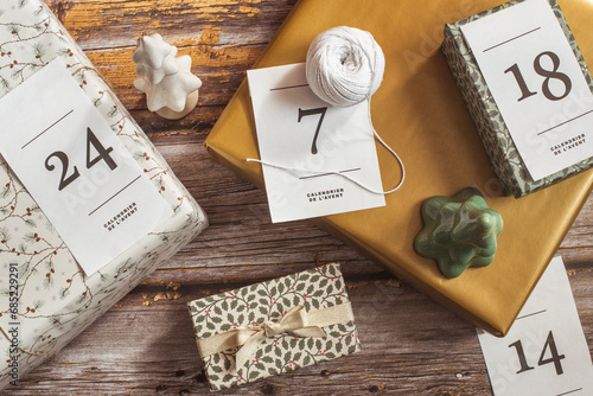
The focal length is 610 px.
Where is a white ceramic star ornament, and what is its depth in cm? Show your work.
Position in the image: (165, 78)
Endpoints: (142, 36), (185, 115)
Apparent span = sqrt((185 - 142)^2 + (115 - 36)^2) = 90 px
True span ≈ 7.1 cm
Distance from the camera = focal length * true span / apparent span = 610 * 7.1 / 90 = 48.1 cm
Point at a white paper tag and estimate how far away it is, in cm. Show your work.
Position in the image: (312, 147)
Endpoints: (263, 69), (350, 210)
Apparent span = sqrt((350 - 263)^2 + (210 - 69)^2) = 166 px
True span ≈ 12.7 cm
Distance from the camera = focal length * true span / apparent span = 610 * 12.7 / 166 = 46.7 cm
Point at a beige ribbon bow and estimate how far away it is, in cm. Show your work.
Position in the image: (273, 329)
Endpoints: (199, 352), (351, 310)
Apparent span = sqrt((351 - 199)^2 + (352 - 310)^2) = 158 px
True span ≈ 12.5 cm
Distance from the camera = focal length * true span / apparent span = 610 * 12.5 / 158 = 48.3 cm
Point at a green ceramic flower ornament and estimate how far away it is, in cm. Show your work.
Position in the image: (459, 231)
Endpoints: (428, 257), (485, 204)
Apparent span = sqrt((485 - 428)^2 + (257 - 204)^2) = 78 px
True span ≈ 5.7 cm
Distance from the camera = focal length * true span / apparent span = 610 * 5.7 / 78 = 44.6 cm
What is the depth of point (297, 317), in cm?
47.9
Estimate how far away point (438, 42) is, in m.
0.470
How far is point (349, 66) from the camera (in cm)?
43.3
